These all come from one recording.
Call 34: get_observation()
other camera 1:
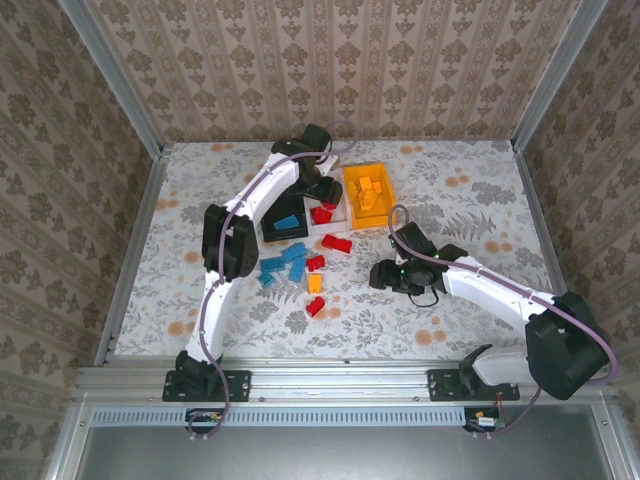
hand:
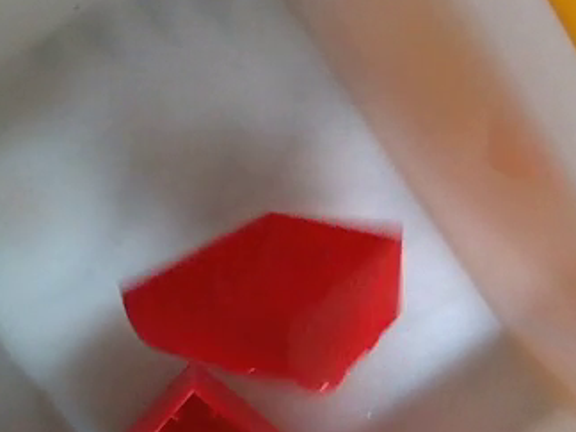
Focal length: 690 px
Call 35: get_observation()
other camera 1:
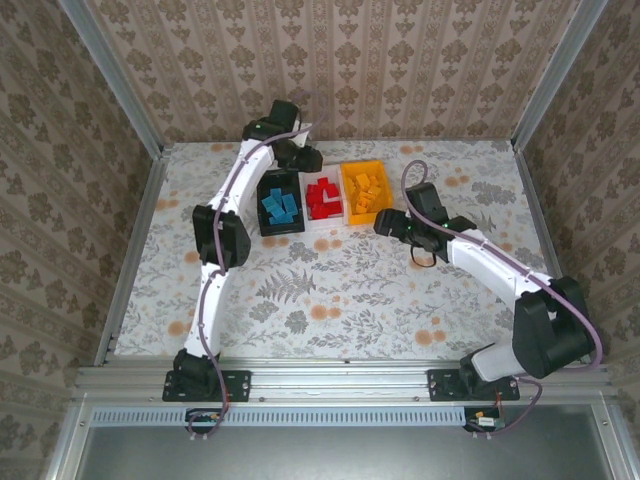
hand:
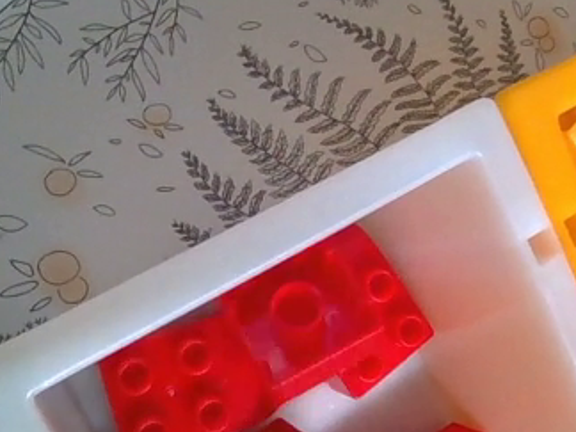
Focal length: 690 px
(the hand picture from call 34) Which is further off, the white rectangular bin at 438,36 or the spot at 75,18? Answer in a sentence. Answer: I'd go with the spot at 75,18.
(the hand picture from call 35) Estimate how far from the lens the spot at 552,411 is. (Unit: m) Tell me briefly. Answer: 0.170 m or so.
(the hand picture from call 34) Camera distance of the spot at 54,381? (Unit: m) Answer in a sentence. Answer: Its depth is about 0.158 m.
